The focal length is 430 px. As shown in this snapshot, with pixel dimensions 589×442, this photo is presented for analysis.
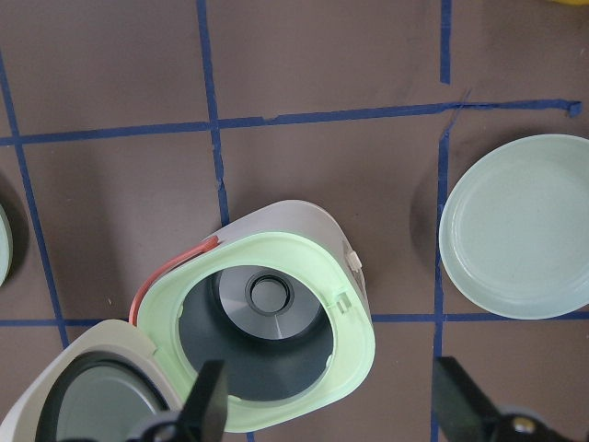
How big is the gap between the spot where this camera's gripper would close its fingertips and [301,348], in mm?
285

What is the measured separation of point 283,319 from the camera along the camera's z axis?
1.479ft

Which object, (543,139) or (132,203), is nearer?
(543,139)

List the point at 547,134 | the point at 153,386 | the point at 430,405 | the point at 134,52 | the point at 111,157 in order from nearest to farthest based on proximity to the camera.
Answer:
the point at 153,386 → the point at 547,134 → the point at 134,52 → the point at 111,157 → the point at 430,405

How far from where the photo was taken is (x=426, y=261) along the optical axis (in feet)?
1.590

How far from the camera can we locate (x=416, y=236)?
47.7 cm

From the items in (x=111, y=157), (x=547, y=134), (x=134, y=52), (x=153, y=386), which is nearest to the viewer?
(x=153, y=386)

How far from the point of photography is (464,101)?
1.418ft

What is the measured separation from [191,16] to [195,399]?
16.39 inches

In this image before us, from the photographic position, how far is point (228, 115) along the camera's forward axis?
0.463 meters

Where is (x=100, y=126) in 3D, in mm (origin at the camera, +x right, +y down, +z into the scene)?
(-226, -104, 483)

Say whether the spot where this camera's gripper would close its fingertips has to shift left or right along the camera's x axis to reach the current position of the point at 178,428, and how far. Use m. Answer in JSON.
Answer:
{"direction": "left", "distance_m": 0.042}

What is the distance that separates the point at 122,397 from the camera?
12.68 inches

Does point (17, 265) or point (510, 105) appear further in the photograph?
point (17, 265)

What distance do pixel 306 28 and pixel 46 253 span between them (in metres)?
0.421

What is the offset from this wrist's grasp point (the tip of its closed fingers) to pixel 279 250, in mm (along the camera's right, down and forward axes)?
(-26, -36, 158)

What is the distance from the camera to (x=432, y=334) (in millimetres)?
509

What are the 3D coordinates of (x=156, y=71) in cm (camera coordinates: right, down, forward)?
(-15.4, -15.8, 45.8)

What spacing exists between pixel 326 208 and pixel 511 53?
0.241 meters

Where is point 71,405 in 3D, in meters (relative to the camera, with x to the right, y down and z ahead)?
(-0.159, 0.130, 0.294)

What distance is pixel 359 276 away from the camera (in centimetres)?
41.4

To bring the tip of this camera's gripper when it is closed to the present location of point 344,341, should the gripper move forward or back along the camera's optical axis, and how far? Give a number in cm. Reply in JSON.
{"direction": "forward", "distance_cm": 17.0}

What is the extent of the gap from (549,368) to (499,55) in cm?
36.5

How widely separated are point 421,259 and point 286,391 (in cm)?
21.2

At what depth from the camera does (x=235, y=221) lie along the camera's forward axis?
1.505 feet

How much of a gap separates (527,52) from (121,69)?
41.9 cm
